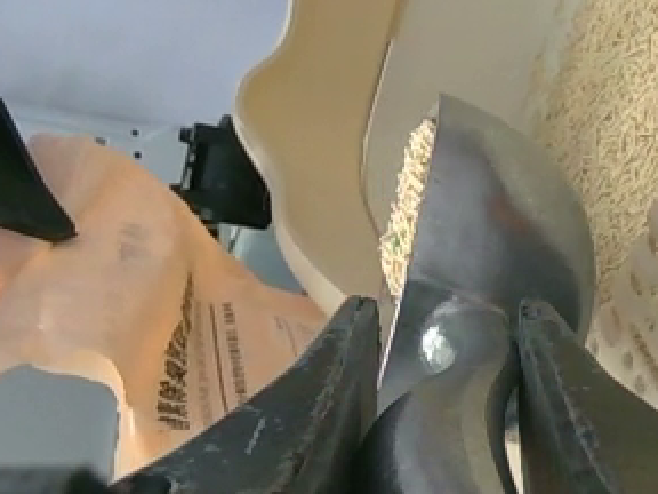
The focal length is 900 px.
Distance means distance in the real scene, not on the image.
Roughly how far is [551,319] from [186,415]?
0.257 metres

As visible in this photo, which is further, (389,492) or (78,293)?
(78,293)

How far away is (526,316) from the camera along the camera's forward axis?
0.133 metres

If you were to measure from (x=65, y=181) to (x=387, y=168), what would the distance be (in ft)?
0.578

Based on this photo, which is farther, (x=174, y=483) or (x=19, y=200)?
(x=19, y=200)

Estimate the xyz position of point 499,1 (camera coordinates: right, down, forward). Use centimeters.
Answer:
(9.8, -14.1, 50.1)

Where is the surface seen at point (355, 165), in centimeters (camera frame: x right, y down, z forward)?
(1.6, -4.5, 50.2)

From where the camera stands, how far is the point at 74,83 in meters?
1.092

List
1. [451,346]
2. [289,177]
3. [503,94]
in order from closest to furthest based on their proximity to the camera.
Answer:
[451,346] < [289,177] < [503,94]

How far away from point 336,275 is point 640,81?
5.97 inches

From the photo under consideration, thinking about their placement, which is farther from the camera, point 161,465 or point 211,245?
point 211,245

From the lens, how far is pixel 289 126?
0.471m

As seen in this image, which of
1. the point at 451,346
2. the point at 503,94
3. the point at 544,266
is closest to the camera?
the point at 451,346

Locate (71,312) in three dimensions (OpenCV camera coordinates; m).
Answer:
(-0.098, 0.025, 0.367)

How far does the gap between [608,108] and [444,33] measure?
14.2cm

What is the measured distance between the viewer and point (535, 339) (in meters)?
0.122

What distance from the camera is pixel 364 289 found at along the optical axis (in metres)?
0.362

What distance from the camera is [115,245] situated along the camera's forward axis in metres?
0.408

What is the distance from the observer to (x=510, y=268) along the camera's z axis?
0.162 m

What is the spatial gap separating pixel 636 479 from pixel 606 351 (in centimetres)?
17.7

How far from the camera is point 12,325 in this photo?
1.166 ft

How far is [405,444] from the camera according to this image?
10.2 centimetres

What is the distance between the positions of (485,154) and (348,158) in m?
0.329
